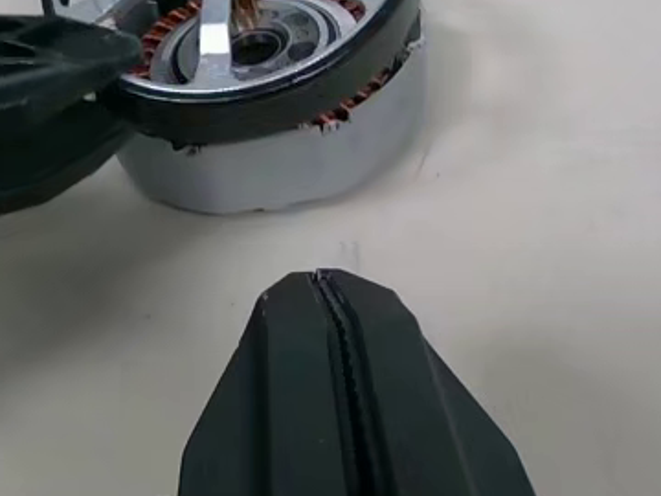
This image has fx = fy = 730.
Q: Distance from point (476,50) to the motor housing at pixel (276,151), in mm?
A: about 84 mm
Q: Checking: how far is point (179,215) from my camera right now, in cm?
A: about 19.6 cm
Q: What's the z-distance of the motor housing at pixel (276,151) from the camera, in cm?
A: about 17.0 cm
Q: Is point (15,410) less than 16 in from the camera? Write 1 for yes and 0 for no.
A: 1
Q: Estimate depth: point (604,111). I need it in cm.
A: about 20.1 cm
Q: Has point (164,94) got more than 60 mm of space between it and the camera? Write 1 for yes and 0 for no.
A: 1
